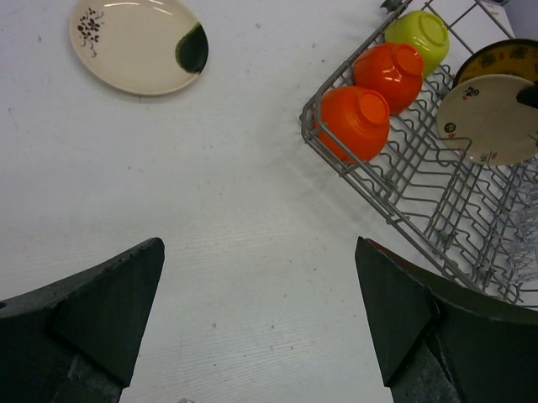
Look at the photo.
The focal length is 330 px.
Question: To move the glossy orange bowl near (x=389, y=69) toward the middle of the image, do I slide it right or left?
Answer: left

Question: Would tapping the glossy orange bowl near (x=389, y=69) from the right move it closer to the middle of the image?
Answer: yes

